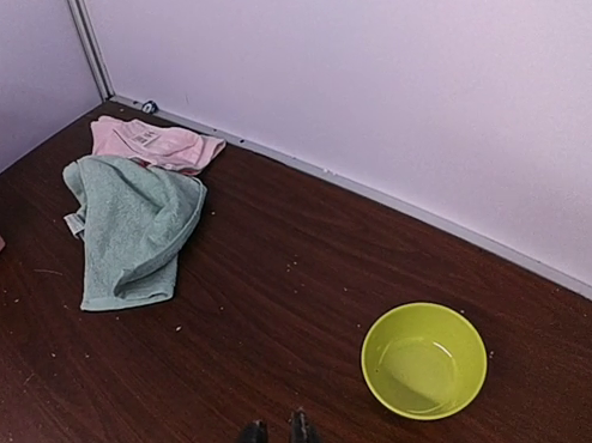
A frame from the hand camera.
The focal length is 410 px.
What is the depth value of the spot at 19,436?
323 mm
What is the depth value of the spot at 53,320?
432 mm
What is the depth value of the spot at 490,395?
341 mm
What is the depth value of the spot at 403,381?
354 mm
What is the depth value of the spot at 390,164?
530 mm
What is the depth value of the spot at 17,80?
688 mm
